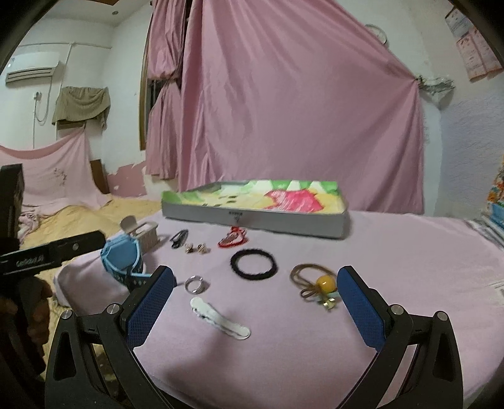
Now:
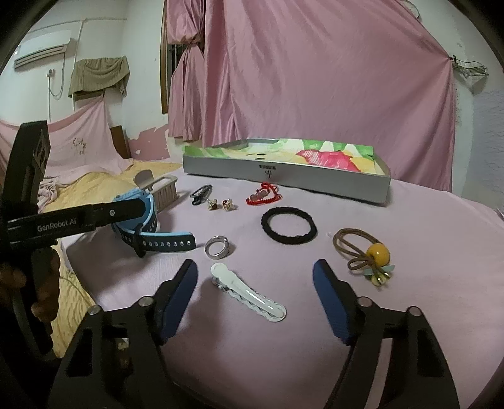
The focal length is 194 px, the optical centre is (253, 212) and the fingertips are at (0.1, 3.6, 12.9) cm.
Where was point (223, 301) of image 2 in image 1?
[201, 326]
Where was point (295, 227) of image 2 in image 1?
[258, 266]
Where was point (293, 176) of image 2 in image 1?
[258, 220]
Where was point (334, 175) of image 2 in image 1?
[293, 218]
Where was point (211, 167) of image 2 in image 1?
[187, 212]
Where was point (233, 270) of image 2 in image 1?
[208, 302]
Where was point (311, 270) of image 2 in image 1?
[271, 299]
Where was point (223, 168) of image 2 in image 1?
[198, 213]
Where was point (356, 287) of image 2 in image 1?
[307, 311]
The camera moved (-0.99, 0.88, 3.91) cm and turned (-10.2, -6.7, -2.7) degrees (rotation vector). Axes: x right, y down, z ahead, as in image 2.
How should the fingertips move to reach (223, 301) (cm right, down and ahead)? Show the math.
Match in image 1: (201, 326)
Lens distortion: too large to triangulate
Estimated depth ≈ 11.2 cm
Right of the camera ≈ -1.9 cm
Down from the camera ≈ 5.6 cm
From the fingertips = (right, down, depth) − fingertips = (-1.9, 5.6, 11.2) − (0.1, 3.6, 12.9) = (-2.0, 2.0, -1.7) cm
Between the fingers? maybe
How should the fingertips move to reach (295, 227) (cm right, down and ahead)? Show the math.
Match in image 1: (258, 266)
Lens distortion: small
Corrected for the turn = (258, 266) rotated by (10.2, 6.7, 2.7) degrees = (279, 231)
Parallax in x = 279 − 295 = -16 px
Pixels from centre = 279 − 253 = 26 px
Depth = (focal length × move right − pixels from centre × move ahead) ÷ parallax = (194 × (-0.99) − 26 × 3.91) ÷ (-16) = (-192.06 − 101.66) ÷ (-16) = -293.72 ÷ (-16) = 18.4 cm
Right of the camera = (x − centre x) × depth ÷ focal length = (295 − 253) × 18.4 ÷ 194 = 4.0 cm
Down from the camera = (y − centre y) × depth ÷ focal length = (227 − 212) × 18.4 ÷ 194 = 1.4 cm
From the fingertips = (right, down, depth) − fingertips = (4.0, 1.4, 18.4) − (0.1, 3.6, 12.9) = (3.9, -2.2, 5.5) cm
Between the fingers? no
